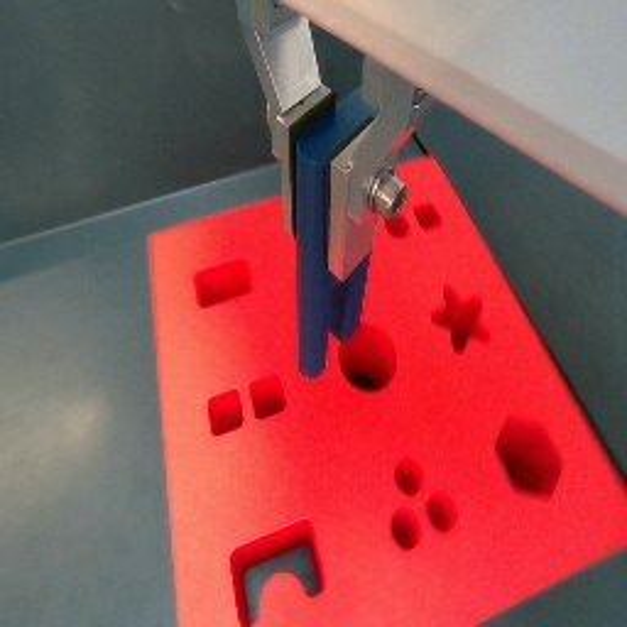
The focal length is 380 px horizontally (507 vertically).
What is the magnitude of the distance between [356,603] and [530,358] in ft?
0.495

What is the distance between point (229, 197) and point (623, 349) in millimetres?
320

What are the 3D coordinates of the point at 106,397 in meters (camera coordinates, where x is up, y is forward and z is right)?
(-0.046, 0.272, -0.143)

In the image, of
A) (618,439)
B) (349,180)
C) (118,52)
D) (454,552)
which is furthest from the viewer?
(118,52)

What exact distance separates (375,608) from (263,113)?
30.8cm

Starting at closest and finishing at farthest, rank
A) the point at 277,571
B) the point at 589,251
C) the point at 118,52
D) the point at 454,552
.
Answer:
the point at 454,552 < the point at 277,571 < the point at 589,251 < the point at 118,52

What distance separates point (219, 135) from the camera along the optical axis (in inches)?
13.79

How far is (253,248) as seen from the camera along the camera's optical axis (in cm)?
26.8

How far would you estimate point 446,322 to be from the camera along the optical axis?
0.267m

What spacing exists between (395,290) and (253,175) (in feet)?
0.612

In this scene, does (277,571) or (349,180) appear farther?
(277,571)

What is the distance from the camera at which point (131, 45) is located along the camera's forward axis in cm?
29.4

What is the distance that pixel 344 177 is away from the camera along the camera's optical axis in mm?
111

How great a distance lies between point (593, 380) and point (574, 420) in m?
0.065

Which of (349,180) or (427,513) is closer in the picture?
(349,180)

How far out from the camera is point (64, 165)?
31.8 centimetres

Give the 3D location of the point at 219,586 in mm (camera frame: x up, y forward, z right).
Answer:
(-96, 178, -41)

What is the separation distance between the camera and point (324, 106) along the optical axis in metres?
0.125

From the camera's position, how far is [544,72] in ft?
0.202

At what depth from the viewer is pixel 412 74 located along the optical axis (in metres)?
0.076

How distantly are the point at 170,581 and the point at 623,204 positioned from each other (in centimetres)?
24.6

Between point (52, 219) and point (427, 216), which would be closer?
point (427, 216)

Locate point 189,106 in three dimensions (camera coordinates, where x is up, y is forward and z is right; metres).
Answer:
(0.135, 0.330, -0.101)
